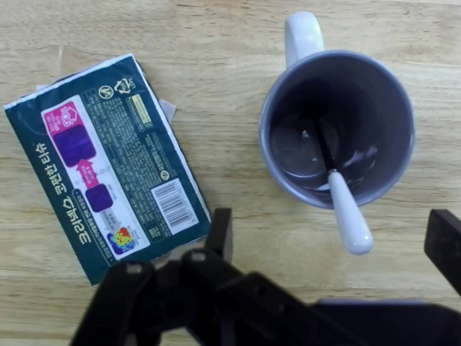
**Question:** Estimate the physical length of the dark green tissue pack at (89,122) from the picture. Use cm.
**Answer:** 15.9 cm

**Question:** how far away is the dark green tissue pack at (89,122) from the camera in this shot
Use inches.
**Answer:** 11.1 in

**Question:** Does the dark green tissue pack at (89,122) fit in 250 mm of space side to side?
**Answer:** yep

